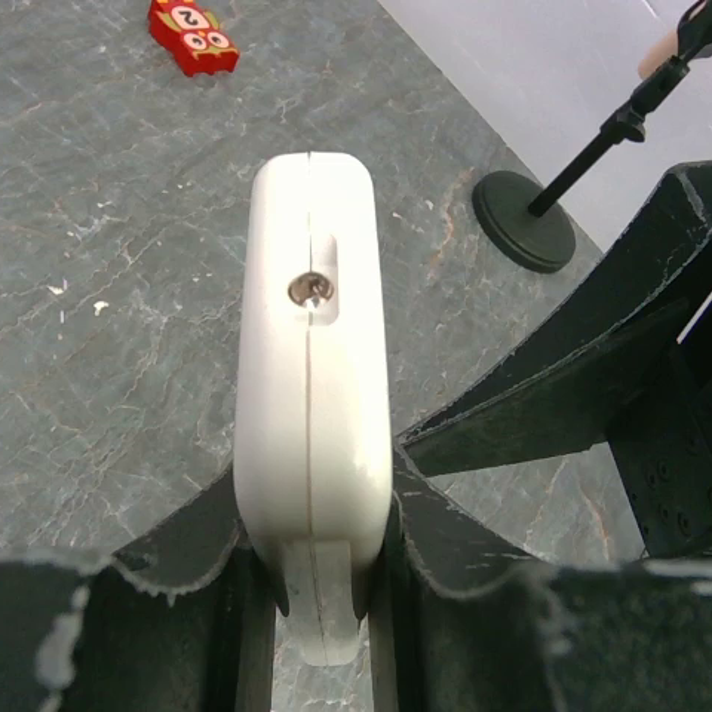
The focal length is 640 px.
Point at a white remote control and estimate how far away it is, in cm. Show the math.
Position in the image: (312, 341)
Endpoints: (236, 408), (389, 408)
Apparent size = 389 − 236 = 153 px
True size ≈ 1.7 cm
Depth = focal length × true size / apparent size = 640 × 1.7 / 153 = 7.1 cm
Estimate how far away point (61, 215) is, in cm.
38.4
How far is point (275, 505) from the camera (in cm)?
7.2
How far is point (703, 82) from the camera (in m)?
0.61
